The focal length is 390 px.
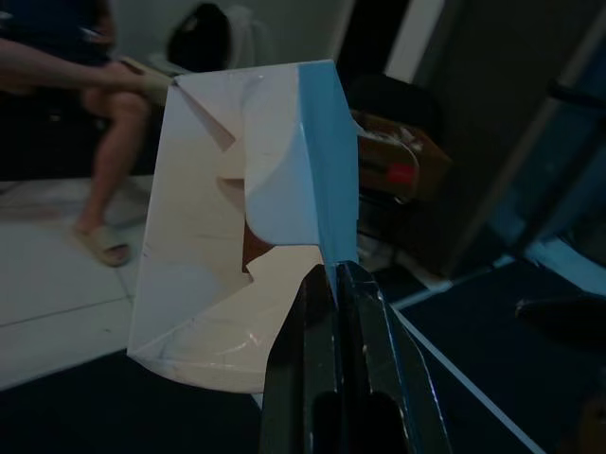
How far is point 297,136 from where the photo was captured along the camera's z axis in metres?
0.104

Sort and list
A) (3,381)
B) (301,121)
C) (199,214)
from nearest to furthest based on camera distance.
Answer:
(301,121) → (199,214) → (3,381)

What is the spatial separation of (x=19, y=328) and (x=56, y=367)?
150 millimetres

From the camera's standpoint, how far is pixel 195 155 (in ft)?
0.491

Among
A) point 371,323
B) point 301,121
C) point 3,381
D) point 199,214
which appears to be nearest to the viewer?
point 371,323

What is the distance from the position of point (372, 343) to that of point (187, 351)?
67 mm

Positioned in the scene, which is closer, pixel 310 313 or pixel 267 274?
pixel 310 313

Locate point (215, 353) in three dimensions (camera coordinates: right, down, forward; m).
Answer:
(-0.027, 0.037, 0.112)

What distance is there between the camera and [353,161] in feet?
0.506

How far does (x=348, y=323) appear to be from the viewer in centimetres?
8.0

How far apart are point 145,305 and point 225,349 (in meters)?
0.041

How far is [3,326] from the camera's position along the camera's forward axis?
92.8 cm

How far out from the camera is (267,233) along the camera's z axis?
95mm

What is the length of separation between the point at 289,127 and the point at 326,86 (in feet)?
0.092

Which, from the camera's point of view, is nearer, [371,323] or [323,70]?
[371,323]

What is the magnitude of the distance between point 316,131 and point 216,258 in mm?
58

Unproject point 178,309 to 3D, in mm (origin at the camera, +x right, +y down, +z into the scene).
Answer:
(-44, 29, 130)

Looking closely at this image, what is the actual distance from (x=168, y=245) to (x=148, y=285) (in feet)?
0.052

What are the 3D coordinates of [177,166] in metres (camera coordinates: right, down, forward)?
(-0.051, -0.023, 0.152)

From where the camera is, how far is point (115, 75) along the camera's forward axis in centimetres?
108.1

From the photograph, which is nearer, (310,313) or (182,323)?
(310,313)

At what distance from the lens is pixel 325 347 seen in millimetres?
72

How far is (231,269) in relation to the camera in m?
0.133
